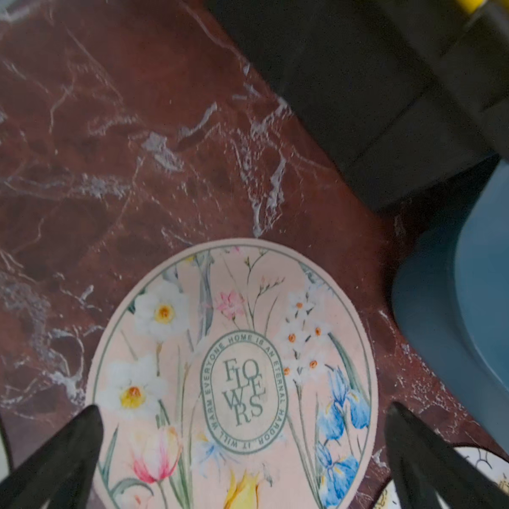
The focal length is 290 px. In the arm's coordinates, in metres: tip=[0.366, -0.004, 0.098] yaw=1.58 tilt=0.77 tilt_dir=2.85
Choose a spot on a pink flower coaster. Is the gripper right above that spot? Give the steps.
Pink flower coaster: pixel (232, 375)
Spot straight below the gripper: (205, 377)
Error right in the picture ~ 0.017 m
Error up in the picture ~ 0.001 m
Picture right, in the arm's axes = (cos(yaw), sin(yaw)) = (cos(1.58), sin(1.58)) = (-0.009, 1.000)
Picture up, in the arm's axes = (-sin(yaw), cos(yaw)) = (-1.000, -0.009)
Move = error right * picture right + error up * picture up = 0.017 * (-0.009, 1.000) + 0.001 * (-1.000, -0.009) = (-0.001, 0.017) m
Goal = tip + move = (0.366, -0.004) + (-0.001, 0.017) = (0.365, 0.013) m
Length of the move = sqrt((-0.001)**2 + 0.017**2) = 0.017 m
Lined up (within 0.02 m)? 0.017 < 0.02, so yes
